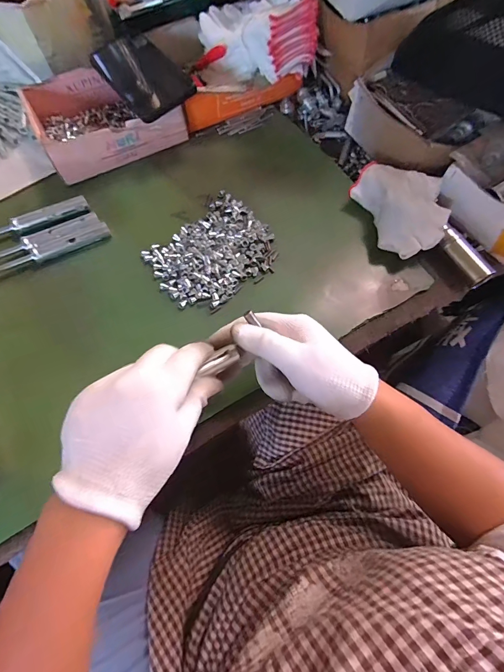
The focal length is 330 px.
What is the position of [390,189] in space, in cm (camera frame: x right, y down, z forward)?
(15.4, -16.3, 36.9)

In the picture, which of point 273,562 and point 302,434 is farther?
point 302,434

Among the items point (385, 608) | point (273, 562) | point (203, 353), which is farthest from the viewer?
point (273, 562)

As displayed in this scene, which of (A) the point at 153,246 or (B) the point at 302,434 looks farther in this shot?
(B) the point at 302,434

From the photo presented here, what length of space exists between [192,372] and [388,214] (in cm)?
28.6

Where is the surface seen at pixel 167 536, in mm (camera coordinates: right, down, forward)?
(-112, 264, 437)

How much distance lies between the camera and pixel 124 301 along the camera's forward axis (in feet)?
1.26

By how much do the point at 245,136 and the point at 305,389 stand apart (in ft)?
1.27

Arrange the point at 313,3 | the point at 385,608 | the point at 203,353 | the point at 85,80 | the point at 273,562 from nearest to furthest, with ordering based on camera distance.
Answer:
1. the point at 385,608
2. the point at 203,353
3. the point at 273,562
4. the point at 313,3
5. the point at 85,80

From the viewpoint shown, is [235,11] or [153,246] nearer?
[153,246]

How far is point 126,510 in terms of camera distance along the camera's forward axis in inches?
7.84

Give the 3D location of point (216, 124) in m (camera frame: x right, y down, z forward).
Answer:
(-0.050, -0.294, 0.463)

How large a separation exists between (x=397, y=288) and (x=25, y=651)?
0.42 metres

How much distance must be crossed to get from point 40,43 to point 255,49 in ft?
0.97

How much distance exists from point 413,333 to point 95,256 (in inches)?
31.33

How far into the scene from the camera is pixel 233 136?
18.46 inches

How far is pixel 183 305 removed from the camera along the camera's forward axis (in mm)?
368

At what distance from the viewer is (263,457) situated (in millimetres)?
457

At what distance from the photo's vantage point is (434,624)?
17.7 centimetres

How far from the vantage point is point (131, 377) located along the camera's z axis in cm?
22.6

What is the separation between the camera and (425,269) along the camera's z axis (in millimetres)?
396

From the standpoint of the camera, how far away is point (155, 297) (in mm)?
379

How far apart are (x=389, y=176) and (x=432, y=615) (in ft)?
1.27
